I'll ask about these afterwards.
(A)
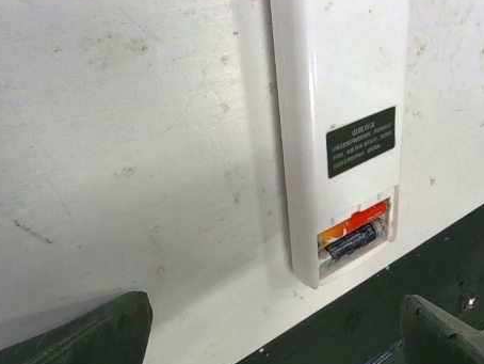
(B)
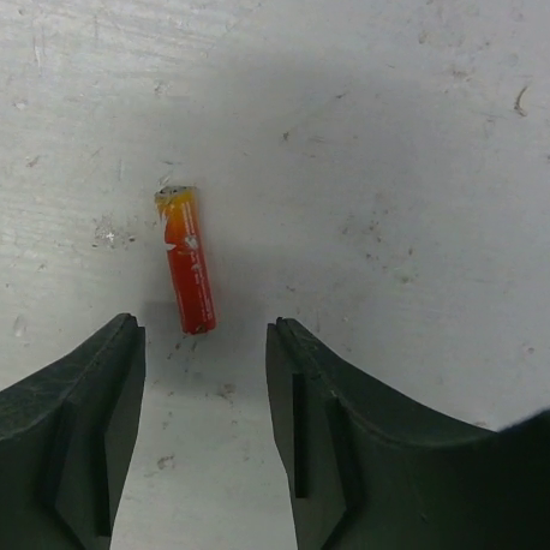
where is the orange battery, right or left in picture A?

right

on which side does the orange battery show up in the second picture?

left

